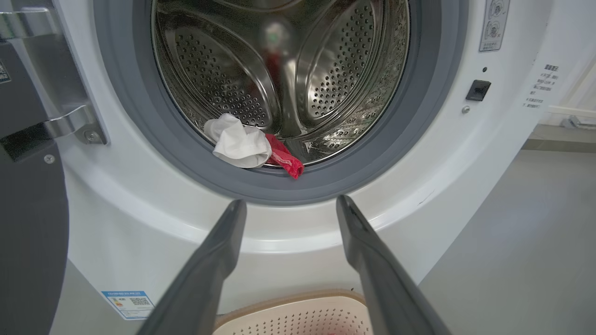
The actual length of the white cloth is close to 9.6 centimeters.
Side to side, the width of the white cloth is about 5.1 centimeters.
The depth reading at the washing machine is 26.0 centimeters.
